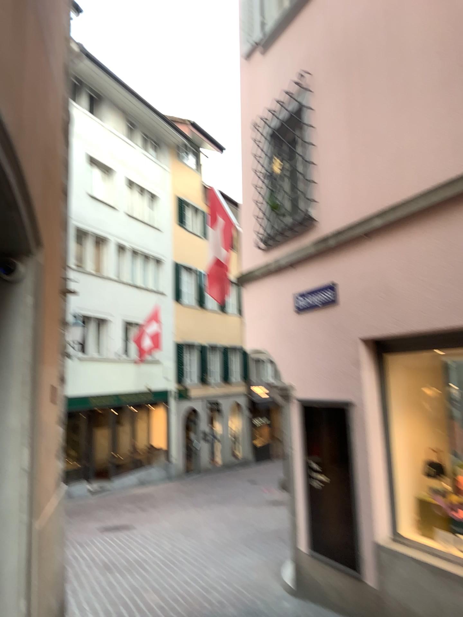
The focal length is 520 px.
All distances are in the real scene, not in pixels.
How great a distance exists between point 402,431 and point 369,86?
318 cm

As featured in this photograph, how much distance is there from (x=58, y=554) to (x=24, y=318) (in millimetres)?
2021

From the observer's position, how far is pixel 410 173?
4.17 metres

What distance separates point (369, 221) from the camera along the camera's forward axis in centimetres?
456

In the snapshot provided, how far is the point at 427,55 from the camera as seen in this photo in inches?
159

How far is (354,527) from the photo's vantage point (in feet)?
15.7

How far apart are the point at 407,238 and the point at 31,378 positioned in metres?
3.04

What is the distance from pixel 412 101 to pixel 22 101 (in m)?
3.04

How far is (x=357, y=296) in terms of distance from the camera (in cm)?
477

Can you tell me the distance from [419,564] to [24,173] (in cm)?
401

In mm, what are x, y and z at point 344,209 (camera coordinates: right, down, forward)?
(1077, -931, 4941)

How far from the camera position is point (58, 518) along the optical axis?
13.2 ft

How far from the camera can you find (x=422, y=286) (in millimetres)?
4039

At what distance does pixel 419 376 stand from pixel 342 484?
1.29 metres

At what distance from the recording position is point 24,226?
2.99 meters

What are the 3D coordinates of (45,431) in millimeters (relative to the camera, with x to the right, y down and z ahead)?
(-1270, 849, 3508)

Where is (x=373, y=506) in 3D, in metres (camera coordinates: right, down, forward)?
(1.23, 1.74, 4.50)

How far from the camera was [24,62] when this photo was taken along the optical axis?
2.57 metres
